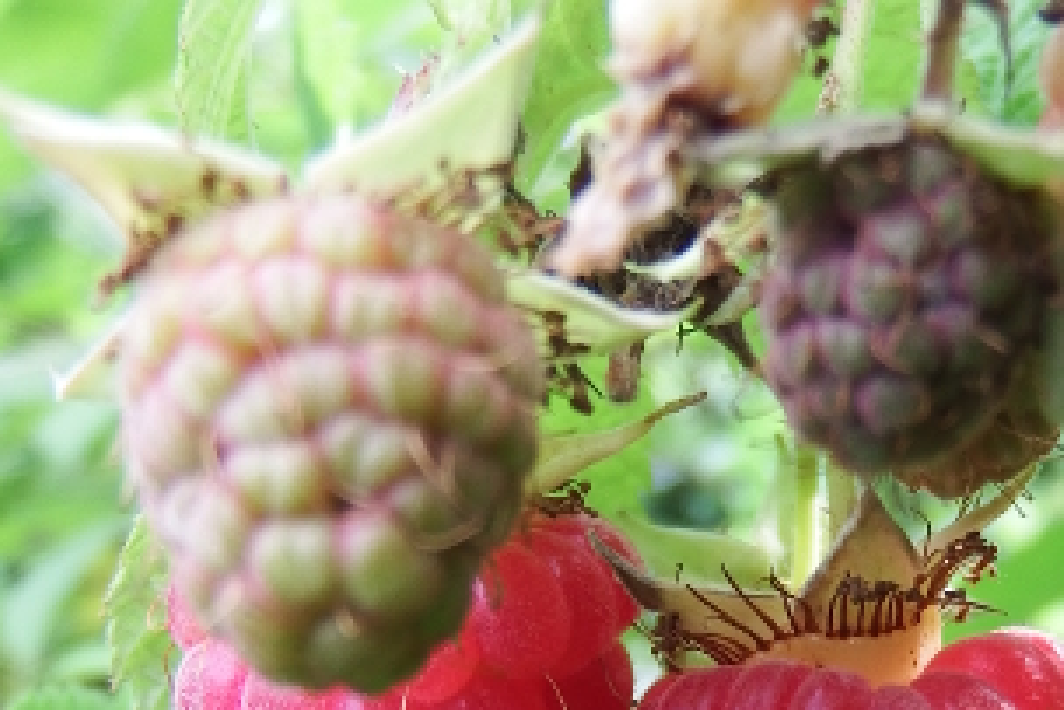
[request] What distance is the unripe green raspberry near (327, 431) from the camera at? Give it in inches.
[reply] 3.6 in
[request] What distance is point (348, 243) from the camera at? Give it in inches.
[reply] 3.7 in
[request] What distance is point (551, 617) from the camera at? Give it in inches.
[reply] 4.4 in
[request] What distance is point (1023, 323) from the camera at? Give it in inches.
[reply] 3.8 in
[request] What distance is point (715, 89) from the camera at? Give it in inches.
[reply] 3.7 in
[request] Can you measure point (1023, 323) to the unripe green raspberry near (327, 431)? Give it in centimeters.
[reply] 2.3 cm
